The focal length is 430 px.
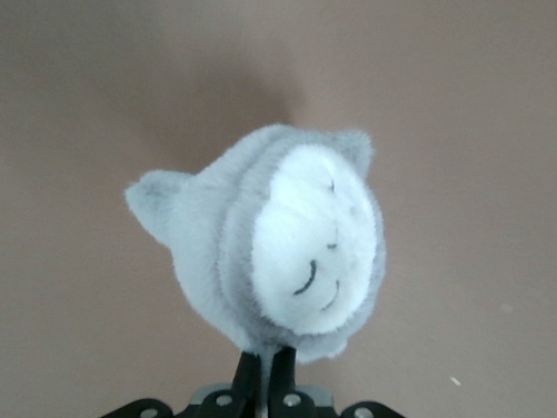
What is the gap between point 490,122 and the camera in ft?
0.866

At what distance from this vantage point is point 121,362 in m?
0.278

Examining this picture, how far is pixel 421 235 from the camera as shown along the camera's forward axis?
278mm

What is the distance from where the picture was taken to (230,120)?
9.74 inches

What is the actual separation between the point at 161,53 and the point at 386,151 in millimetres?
139

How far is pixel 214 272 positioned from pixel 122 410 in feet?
0.150

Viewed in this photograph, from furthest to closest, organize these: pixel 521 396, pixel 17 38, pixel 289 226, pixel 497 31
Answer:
pixel 521 396, pixel 497 31, pixel 17 38, pixel 289 226

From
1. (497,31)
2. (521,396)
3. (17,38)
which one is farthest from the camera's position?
(521,396)

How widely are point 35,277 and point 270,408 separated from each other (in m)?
0.201

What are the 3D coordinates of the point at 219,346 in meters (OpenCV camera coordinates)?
(-0.039, 0.090, 0.282)

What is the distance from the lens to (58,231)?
0.831ft

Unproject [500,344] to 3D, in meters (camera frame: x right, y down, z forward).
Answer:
(0.165, 0.100, 0.308)

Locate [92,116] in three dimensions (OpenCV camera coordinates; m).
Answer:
(-0.101, -0.050, 0.239)

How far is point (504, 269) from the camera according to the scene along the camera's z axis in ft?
0.958

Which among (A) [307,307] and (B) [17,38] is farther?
(B) [17,38]

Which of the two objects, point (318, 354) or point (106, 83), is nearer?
point (318, 354)

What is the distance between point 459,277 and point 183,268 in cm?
21.6

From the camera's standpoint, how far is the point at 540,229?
0.287 m

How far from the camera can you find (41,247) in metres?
0.255

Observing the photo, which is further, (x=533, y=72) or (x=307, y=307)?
(x=533, y=72)

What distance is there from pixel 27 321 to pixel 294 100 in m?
0.209

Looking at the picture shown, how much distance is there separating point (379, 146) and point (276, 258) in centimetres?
15.1

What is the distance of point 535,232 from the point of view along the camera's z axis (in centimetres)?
28.7
